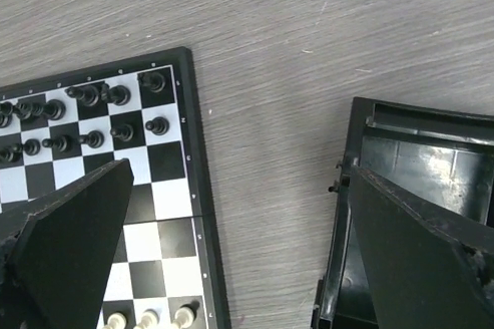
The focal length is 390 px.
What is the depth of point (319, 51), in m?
0.320
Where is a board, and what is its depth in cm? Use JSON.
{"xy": [166, 267], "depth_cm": 32.6}
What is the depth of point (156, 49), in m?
0.352
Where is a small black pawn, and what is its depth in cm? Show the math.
Pixel: (93, 137)
Edges: (78, 139), (103, 139)
Apparent size = 103 − 78 = 25 px
True size ≈ 2.1 cm
Depth = focal length × true size ÷ apparent size = 390 × 2.1 ÷ 25 = 32.8 cm
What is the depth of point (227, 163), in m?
0.334
